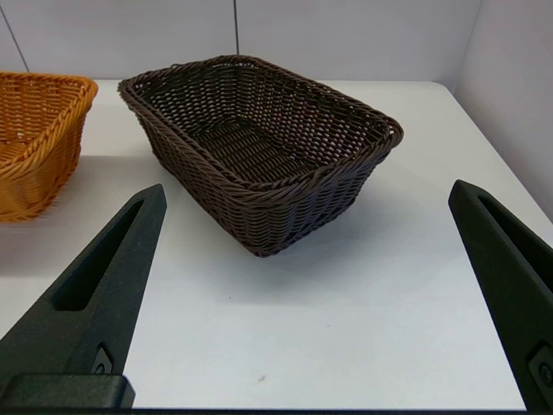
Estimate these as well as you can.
**At what distance from the camera does point 243,192 appear? Use millimeters.**
287 millimetres.

**How far is point 414,113 from me, looking through this camera? Use millimeters.**
It's about 598 millimetres away.

**Is point 98,270 more than 200 millimetres from where the picture was taken?**
nope

**How far away does point 325,27 sit from the point where this was shot? Use millimeters.**
Around 639 millimetres.

**If you measured from the camera, would point 374,385 or point 208,256 be closer?**
Closer: point 374,385

**Compute the norm of the vector from point 208,256 to point 325,27. Use millimeters.**
About 480 millimetres, straight-line.

